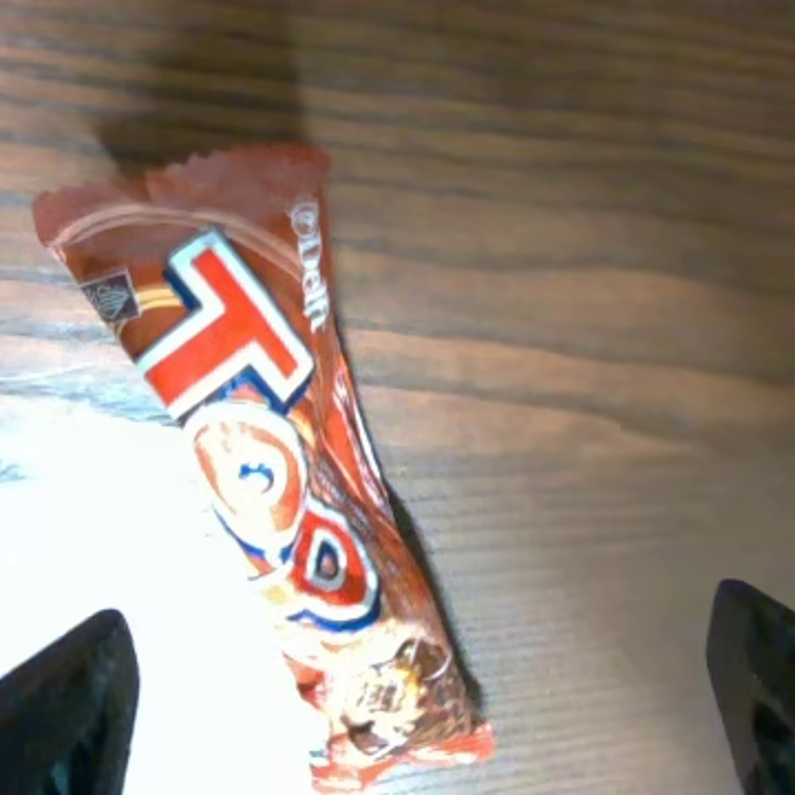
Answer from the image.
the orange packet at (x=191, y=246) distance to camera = 117mm
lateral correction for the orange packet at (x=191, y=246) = left
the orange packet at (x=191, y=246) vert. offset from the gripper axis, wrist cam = up 45mm
